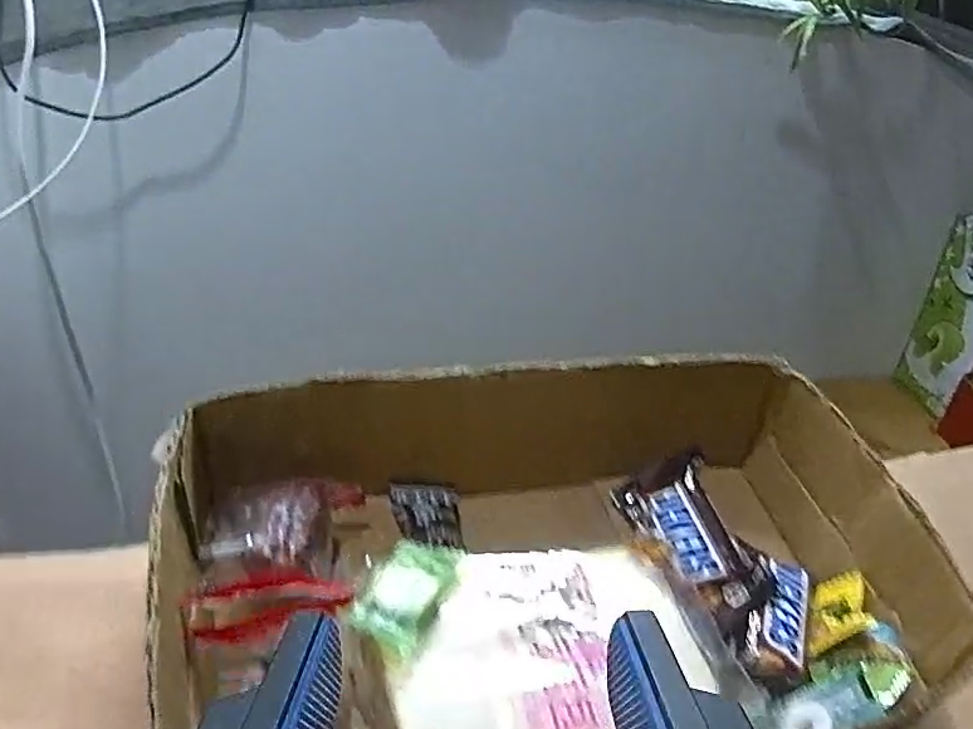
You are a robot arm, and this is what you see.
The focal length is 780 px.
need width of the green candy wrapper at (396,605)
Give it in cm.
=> ~2.4 centimeters
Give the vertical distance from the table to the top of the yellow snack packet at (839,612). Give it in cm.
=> ~3.0 centimeters
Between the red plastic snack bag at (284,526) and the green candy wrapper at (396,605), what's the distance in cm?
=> ~4.6 centimeters
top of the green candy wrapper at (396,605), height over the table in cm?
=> ~4.4 centimeters
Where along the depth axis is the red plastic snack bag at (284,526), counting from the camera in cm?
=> ~24.5 centimeters
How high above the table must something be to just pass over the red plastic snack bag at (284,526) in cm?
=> ~4.7 centimeters
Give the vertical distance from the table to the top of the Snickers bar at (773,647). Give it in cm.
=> ~2.9 centimeters
